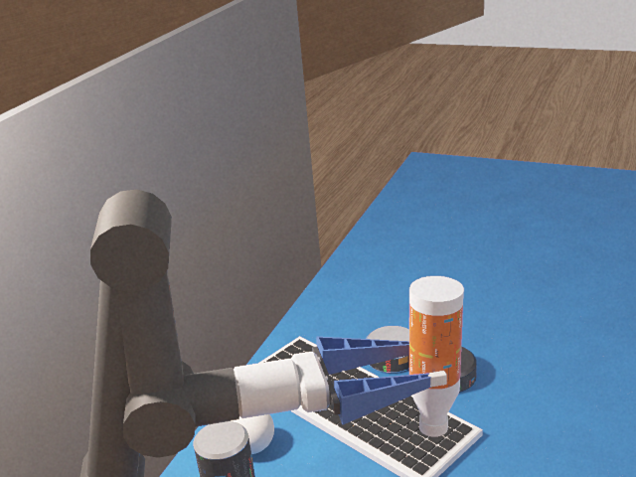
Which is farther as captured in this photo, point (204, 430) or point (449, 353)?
point (204, 430)

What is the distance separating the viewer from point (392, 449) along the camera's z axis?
1.087 meters

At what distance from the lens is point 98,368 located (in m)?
0.755

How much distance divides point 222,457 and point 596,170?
1222mm

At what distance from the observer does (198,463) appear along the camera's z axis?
980 millimetres

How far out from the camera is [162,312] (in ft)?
2.373

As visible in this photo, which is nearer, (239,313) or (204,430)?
(204,430)

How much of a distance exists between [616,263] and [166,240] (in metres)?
1.035

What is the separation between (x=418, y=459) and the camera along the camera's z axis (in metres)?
1.068

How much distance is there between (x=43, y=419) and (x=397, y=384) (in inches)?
29.54

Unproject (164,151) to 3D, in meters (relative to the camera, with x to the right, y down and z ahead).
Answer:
(-0.284, -0.161, 1.526)

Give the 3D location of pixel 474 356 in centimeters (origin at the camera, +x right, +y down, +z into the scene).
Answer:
(23.5, 17.7, 122.3)

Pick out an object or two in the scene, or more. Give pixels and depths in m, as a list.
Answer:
- bottle [435,347]: 0.783 m

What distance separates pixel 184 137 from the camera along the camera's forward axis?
1.582 m

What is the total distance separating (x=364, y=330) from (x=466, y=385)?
0.227m

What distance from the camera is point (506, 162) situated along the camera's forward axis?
1916mm

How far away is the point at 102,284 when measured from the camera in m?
0.720

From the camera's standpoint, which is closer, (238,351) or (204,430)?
(204,430)
